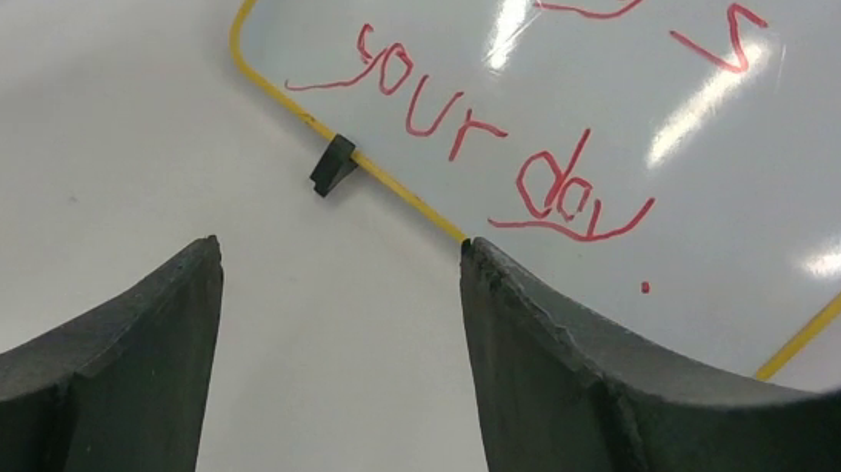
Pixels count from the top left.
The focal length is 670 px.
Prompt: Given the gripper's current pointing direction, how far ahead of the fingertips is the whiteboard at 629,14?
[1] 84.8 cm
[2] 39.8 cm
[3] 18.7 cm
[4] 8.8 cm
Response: 3

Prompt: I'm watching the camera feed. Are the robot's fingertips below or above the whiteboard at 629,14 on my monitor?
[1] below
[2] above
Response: 1

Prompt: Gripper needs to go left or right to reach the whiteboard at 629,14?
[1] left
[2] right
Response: 2

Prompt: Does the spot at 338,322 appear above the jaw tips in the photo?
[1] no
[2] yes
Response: 1

